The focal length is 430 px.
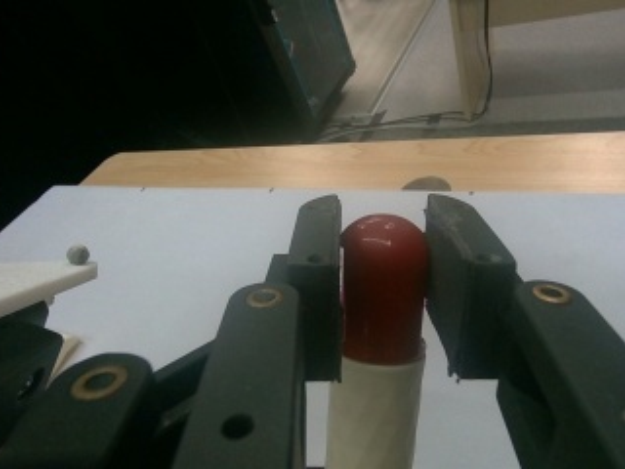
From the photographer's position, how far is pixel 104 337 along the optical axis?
0.378 m

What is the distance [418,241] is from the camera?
3.64 inches

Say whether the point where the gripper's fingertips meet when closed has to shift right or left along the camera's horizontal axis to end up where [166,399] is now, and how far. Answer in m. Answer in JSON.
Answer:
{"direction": "left", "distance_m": 0.042}

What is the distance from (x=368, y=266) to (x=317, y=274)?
0.017 metres

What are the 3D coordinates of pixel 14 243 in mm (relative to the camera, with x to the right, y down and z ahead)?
(-372, 11, 569)

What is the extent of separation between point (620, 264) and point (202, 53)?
4.526 feet

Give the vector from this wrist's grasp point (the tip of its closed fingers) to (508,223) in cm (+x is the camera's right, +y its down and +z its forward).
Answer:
(12.5, -1.4, 19.0)

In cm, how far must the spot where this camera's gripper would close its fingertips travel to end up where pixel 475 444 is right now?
15.7

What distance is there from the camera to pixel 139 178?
611mm

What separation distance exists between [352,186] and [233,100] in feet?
3.841

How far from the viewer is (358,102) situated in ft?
6.161

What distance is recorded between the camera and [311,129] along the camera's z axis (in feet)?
5.602

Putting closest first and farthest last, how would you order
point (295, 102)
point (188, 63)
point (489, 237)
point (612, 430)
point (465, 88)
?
point (612, 430)
point (489, 237)
point (188, 63)
point (465, 88)
point (295, 102)

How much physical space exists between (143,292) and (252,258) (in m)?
0.108

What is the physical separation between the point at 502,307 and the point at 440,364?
19.1 centimetres

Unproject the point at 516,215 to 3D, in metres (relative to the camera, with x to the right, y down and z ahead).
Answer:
(0.152, -0.014, 0.302)

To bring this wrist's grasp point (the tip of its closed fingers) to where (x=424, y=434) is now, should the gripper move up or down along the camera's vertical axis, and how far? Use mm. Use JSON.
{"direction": "down", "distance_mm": 102}

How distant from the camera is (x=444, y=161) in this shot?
40.8 cm

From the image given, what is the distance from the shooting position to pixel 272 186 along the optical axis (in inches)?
18.93

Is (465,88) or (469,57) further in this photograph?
(465,88)

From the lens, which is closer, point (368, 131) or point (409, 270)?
point (409, 270)

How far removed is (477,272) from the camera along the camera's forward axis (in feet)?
0.237

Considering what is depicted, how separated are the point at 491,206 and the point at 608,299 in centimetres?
10.9

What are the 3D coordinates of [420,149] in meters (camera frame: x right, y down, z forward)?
(0.114, -0.089, 0.434)

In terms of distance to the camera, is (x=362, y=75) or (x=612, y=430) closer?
(x=612, y=430)

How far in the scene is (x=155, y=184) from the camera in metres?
0.582

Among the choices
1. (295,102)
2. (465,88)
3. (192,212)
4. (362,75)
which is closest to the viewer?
(192,212)
